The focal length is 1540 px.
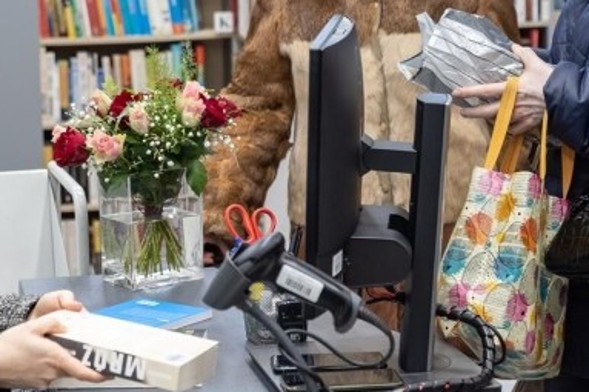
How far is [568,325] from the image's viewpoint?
2415mm

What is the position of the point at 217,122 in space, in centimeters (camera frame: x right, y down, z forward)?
(-13, -13, 264)

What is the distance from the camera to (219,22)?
233 inches

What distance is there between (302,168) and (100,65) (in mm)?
3103

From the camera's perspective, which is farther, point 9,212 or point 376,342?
point 9,212

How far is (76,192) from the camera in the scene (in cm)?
300

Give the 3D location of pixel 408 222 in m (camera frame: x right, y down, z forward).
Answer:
(0.15, 0.04, 2.12)

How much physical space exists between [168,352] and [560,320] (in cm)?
76

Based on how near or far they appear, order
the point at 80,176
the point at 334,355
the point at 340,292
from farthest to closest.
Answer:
the point at 80,176, the point at 334,355, the point at 340,292

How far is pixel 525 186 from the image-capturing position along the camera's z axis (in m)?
2.24

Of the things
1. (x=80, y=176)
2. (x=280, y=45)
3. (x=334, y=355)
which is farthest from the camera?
(x=80, y=176)

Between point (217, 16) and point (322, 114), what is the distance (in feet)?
12.9

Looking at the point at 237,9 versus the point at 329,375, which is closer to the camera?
the point at 329,375

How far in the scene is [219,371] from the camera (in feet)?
7.24

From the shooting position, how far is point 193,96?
104 inches

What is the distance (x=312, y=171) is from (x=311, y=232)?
8cm

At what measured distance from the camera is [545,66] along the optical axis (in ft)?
7.55

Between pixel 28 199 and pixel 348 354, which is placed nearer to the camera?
pixel 348 354

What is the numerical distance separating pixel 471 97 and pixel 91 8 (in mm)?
3780

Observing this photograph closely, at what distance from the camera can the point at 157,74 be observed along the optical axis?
2682mm

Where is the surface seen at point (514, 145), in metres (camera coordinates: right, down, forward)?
(0.33, -0.08, 2.33)

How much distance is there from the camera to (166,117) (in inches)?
103

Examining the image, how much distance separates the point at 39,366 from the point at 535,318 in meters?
0.79
